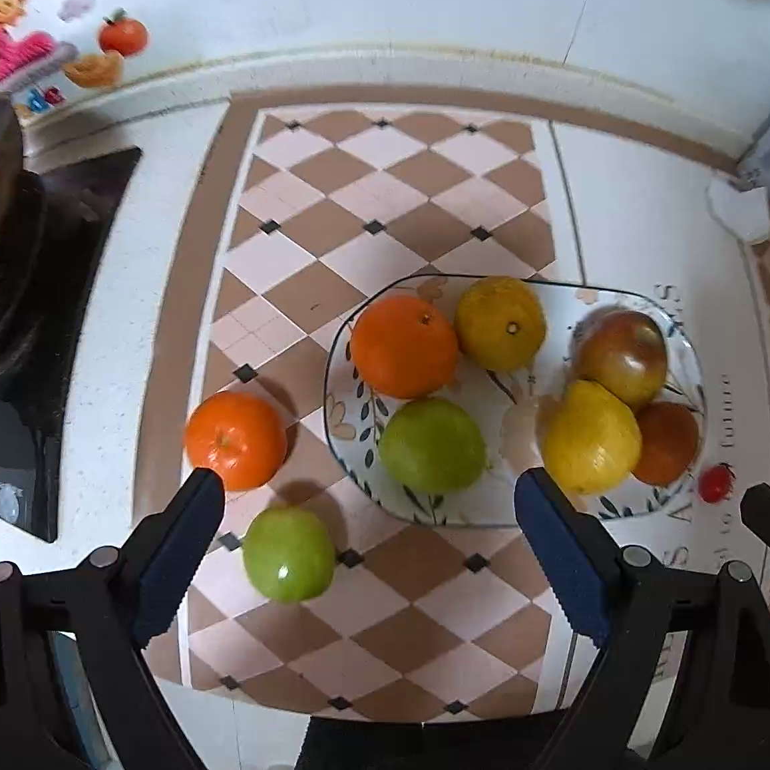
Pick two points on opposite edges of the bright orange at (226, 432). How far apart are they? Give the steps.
Physical size ≈ 6.1 cm
Endpoints: (195, 410), (278, 469)
Apparent size = √((278 - 195)² + (469 - 410)²) = 102 px
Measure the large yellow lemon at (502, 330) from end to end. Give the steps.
Physical size ≈ 5.5 cm
Endpoints: (487, 277), (513, 368)
Apparent size = √((513 - 487)² + (368 - 277)²) = 95 px
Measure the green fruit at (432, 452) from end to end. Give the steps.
Physical size ≈ 5.1 cm
Endpoints: (412, 489), (458, 406)
Apparent size = √((458 - 412)² + (489 - 406)²) = 95 px
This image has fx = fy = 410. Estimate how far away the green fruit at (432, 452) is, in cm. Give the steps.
Distance from the camera = focal length · physical size / apparent size = 410 · 5.1 / 95 = 22.0 cm
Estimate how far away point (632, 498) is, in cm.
22.1
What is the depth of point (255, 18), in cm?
27.4
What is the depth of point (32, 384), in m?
0.28
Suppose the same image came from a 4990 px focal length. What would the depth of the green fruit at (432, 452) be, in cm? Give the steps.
Distance from the camera = focal length · physical size / apparent size = 4990 · 5.1 / 95 = 267.9 cm
